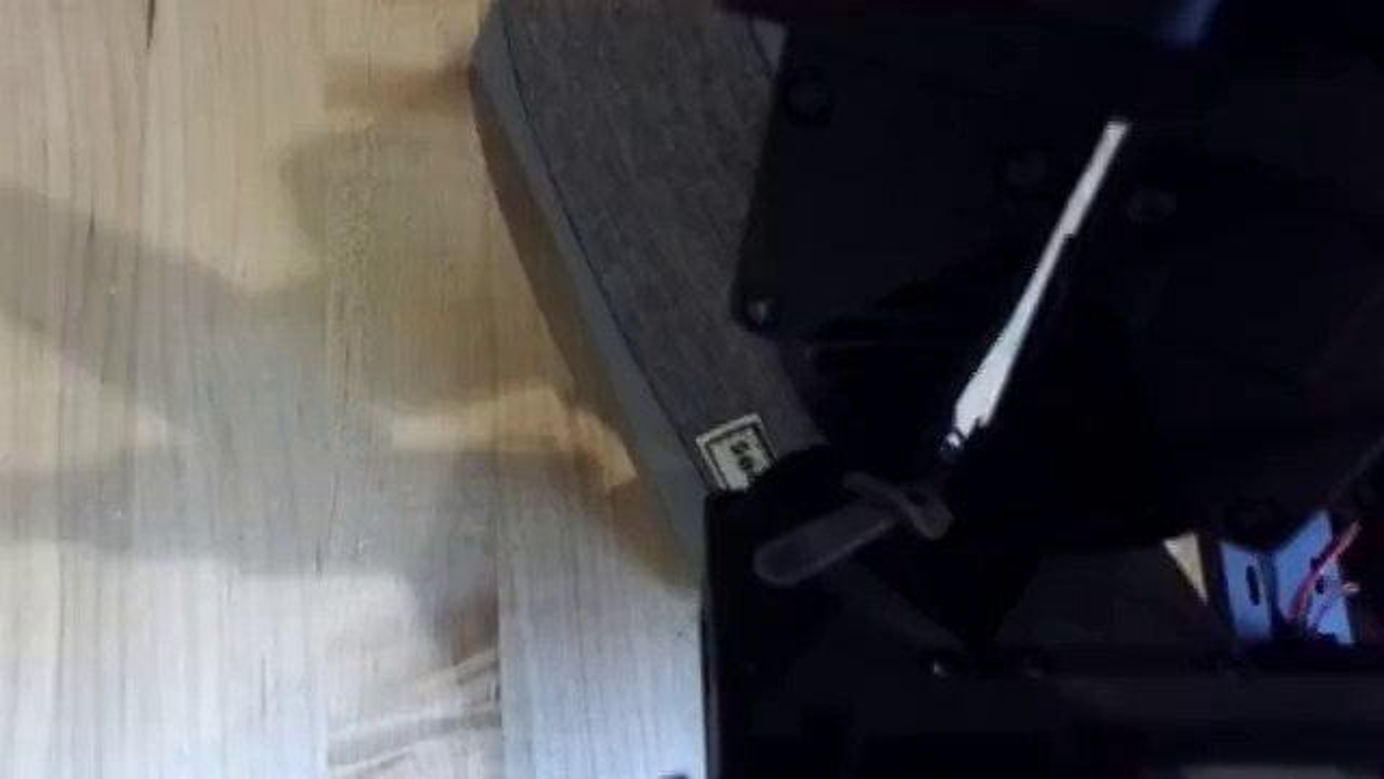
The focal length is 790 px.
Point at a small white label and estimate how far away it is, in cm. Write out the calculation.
Pixel: (736, 457)
Opposite edges: (703, 466), (766, 443)
Size in the image = sqrt((766 - 703)**2 + (466 - 443)**2) = 67 px
Actual size ~ 1.9 cm
Depth = focal length * actual size / size in the image = 790 * 1.9 / 67 = 22.4 cm
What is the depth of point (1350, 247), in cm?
7.6
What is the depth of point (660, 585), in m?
0.250
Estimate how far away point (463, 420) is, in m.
0.236
